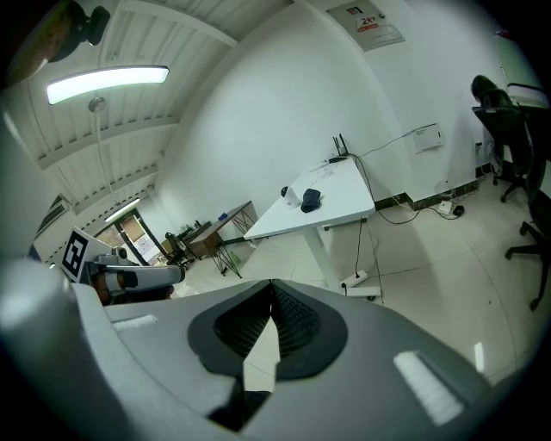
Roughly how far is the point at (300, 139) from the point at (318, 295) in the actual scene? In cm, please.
154.4 cm
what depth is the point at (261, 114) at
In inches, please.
50.8 in
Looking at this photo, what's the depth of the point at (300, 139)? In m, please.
1.304 m
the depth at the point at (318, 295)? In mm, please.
73 mm
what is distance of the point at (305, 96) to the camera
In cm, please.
103.3 cm
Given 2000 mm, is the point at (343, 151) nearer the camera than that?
yep
